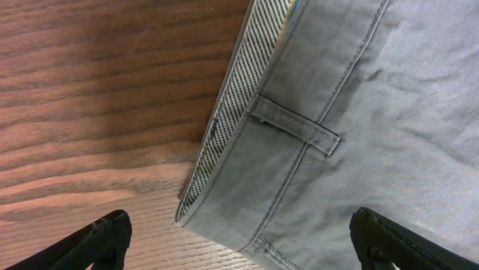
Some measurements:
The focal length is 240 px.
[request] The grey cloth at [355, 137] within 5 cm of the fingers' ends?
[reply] No
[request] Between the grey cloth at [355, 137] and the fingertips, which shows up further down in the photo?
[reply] The fingertips
